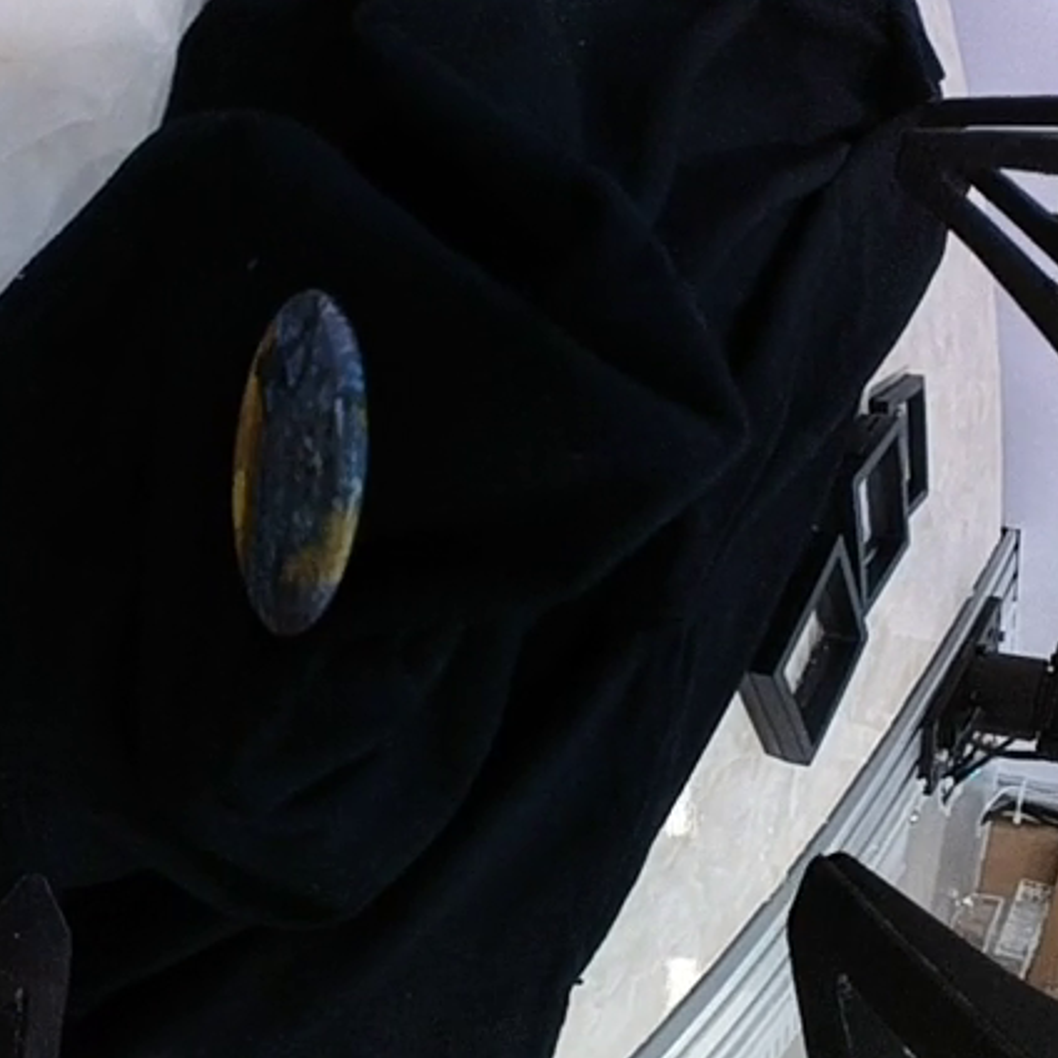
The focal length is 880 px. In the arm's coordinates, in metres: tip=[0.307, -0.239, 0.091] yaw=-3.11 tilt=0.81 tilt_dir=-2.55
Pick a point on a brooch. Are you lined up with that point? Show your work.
Brooch: at (298, 462)
Spot straight below the gripper: (257, 835)
Error right in the picture ≈ -0.002 m
Error up in the picture ≈ 0.053 m
Picture right, in the arm's axes = (cos(yaw), sin(yaw)) = (cos(-3.11), sin(-3.11)) = (-1.000, -0.032)
Picture up, in the arm's axes = (-sin(yaw), cos(yaw)) = (0.032, -1.000)
Move = error right * picture right + error up * picture up = -0.002 * (-1.000, -0.032) + 0.053 * (0.032, -1.000) = (0.004, -0.053) m
New position = tip + move = (0.307, -0.239) + (0.004, -0.053) = (0.311, -0.292) m
Distance to move = sqrt(0.004^2 + (-0.053)^2) = 0.053 m
Lined up (within 0.02 m)? 0.053 >= 0.02, so no
